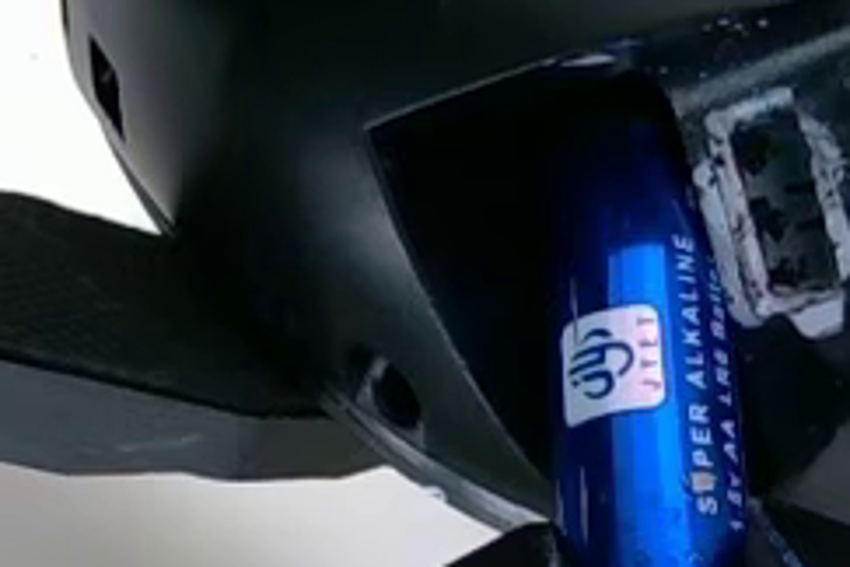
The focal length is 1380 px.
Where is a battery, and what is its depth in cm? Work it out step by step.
Pixel: (652, 498)
Endpoints: (555, 444), (740, 431)
Size in the image = √((740 − 555)² + (444 − 431)²) = 185 px
Physical size ≈ 1.3 cm
Depth = focal length × physical size ÷ size in the image = 1380 × 1.3 ÷ 185 = 9.7 cm
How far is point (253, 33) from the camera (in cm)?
10.5
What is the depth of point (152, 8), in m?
0.113
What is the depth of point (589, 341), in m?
0.101
